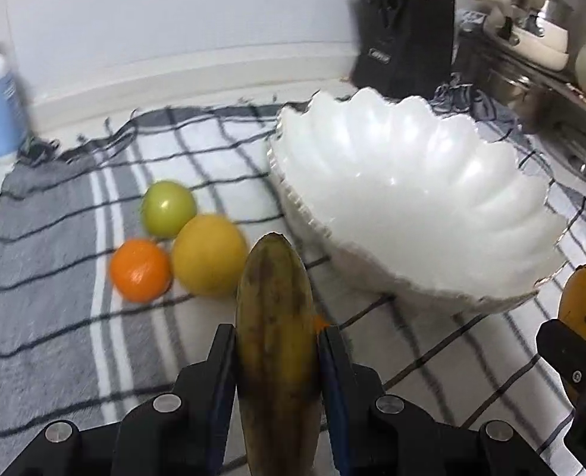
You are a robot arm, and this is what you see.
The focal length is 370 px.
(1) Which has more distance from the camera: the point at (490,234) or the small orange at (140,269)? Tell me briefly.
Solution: The more distant is the point at (490,234).
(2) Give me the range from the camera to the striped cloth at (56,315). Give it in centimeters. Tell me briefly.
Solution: It's 22.8 centimetres away.
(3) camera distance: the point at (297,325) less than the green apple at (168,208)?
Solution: yes
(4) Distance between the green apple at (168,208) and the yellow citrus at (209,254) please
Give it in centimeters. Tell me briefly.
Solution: Best guess: 6.3 centimetres.
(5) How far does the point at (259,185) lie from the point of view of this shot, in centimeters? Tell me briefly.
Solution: I'd say 35.5 centimetres.
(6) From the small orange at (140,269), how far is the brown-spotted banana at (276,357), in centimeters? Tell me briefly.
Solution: Just about 16.8 centimetres.
